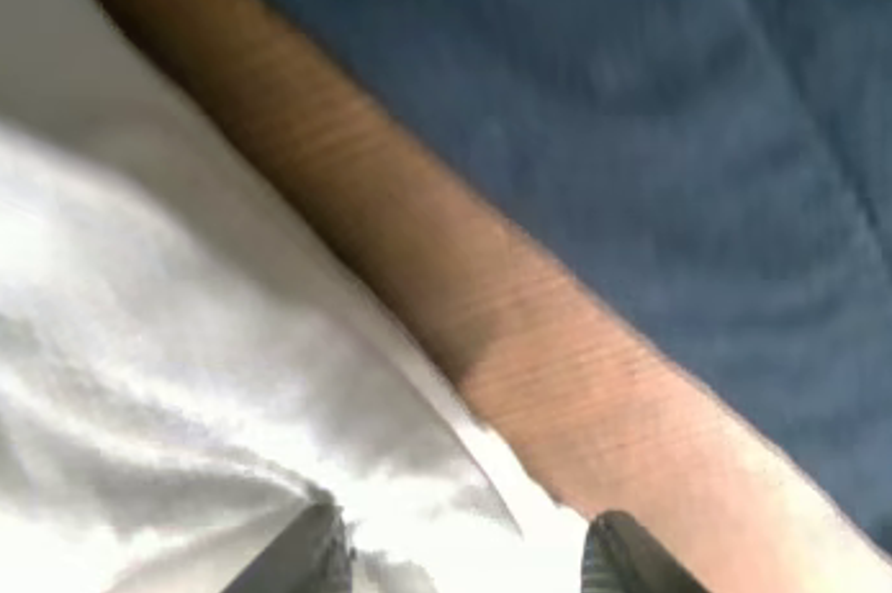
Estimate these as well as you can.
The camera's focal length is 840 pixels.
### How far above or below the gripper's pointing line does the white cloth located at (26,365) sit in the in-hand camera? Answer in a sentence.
In the tool frame, the up-or-down offset from the tool line to the white cloth is 2.6 cm up.

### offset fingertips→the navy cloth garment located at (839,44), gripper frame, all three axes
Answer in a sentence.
To touch the navy cloth garment, the robot must shift its gripper 2.9 cm right, 5.9 cm up and 0.8 cm back.

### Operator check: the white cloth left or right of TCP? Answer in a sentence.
To bring the tool in line with the white cloth, nudge it left.

